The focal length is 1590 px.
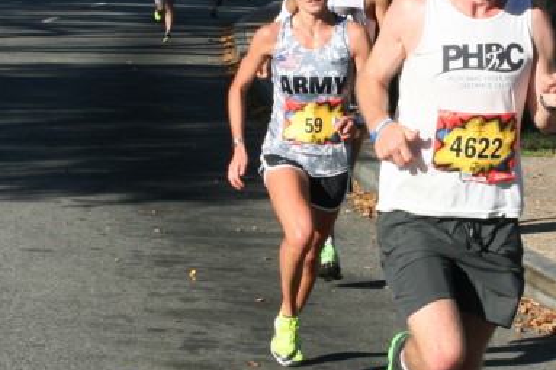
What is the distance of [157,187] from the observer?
12.1 m

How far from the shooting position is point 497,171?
5.05m

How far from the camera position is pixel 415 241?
504 cm

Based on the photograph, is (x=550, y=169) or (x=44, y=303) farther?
(x=550, y=169)

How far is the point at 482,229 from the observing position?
16.6 feet

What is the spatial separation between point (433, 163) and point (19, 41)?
2090cm

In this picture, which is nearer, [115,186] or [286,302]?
[286,302]

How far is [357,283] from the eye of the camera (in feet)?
29.2

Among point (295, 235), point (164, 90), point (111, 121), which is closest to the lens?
point (295, 235)

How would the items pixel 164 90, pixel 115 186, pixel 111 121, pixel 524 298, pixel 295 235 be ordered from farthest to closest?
pixel 164 90 → pixel 111 121 → pixel 115 186 → pixel 524 298 → pixel 295 235

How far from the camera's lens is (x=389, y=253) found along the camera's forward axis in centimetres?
511

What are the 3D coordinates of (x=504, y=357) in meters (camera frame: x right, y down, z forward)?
(1.04, 0.80, 7.30)

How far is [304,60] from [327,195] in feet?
2.03

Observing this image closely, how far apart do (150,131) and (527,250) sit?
269 inches

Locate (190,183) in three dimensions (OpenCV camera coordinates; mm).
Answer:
(-676, -12, 12386)

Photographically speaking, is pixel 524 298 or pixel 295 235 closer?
pixel 295 235

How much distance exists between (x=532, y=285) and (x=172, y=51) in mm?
16515

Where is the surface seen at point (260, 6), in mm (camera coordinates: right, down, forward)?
(-439, -4493, 39959)

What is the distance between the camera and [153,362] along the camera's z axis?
6938mm

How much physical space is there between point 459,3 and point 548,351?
280 centimetres

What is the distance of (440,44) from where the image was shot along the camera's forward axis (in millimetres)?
5030

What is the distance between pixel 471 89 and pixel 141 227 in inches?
223

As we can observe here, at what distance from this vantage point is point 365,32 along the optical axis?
716cm
